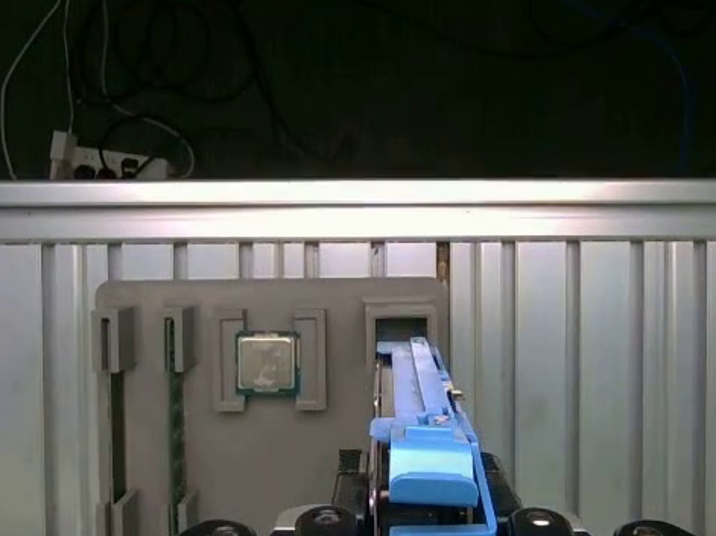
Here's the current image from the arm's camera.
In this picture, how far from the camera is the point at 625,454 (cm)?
roughly 36.9 centimetres
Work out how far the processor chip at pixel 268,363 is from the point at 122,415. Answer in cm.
roughly 9.4 centimetres
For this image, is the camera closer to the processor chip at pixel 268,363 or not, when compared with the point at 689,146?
yes
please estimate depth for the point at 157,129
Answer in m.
roughly 1.202 metres
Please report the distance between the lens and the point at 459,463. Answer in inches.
roughly 5.0 inches
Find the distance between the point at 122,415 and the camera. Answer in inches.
roughly 14.3 inches
